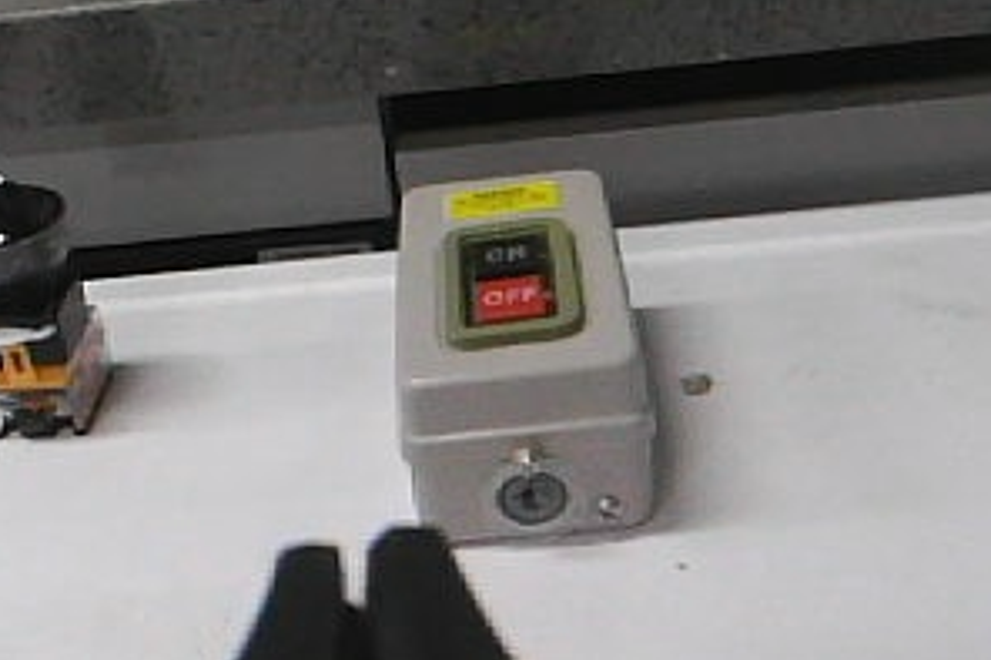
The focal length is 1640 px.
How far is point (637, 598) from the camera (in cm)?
37.2
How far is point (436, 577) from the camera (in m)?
0.104
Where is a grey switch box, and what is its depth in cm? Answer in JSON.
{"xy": [517, 343], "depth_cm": 38.2}
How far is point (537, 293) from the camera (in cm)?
39.4
